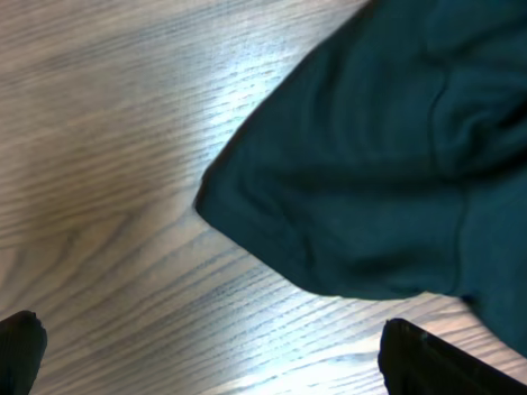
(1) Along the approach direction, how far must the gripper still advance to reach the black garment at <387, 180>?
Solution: 0.122 m
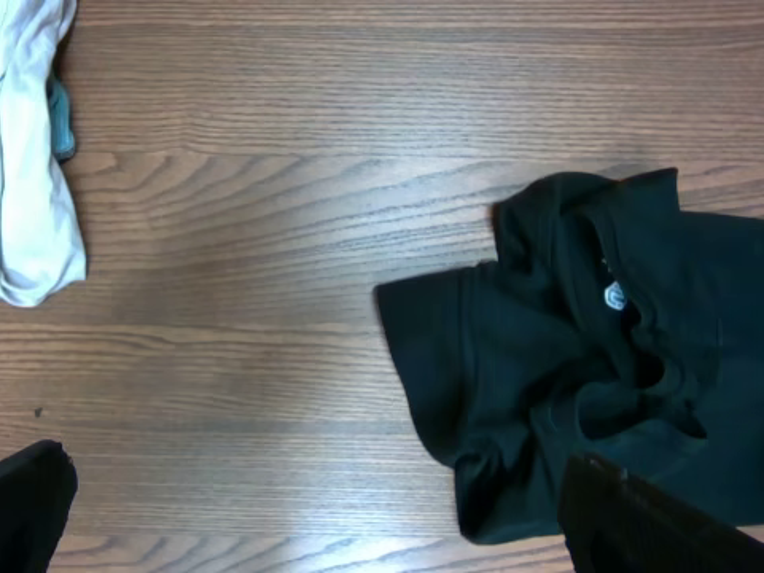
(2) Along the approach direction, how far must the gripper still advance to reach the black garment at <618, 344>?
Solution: 0.230 m
